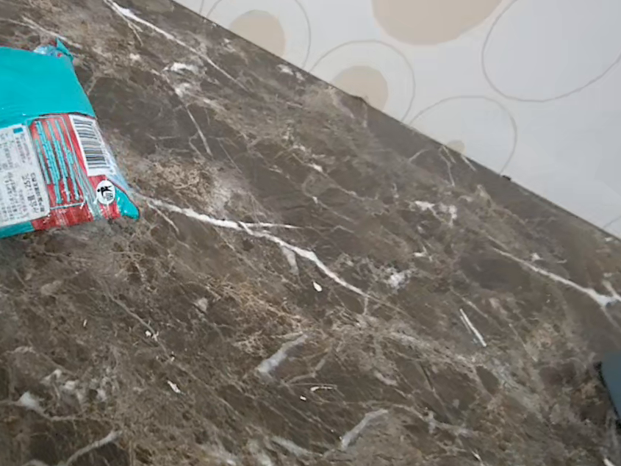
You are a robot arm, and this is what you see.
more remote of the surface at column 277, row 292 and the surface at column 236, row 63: surface at column 236, row 63
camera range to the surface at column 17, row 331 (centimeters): 20.0
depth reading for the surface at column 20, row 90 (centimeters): 23.3
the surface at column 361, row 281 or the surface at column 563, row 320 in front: surface at column 361, row 281
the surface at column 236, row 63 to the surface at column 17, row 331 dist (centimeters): 29.3
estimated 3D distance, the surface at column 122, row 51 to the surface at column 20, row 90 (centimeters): 13.4
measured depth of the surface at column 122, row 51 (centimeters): 35.4
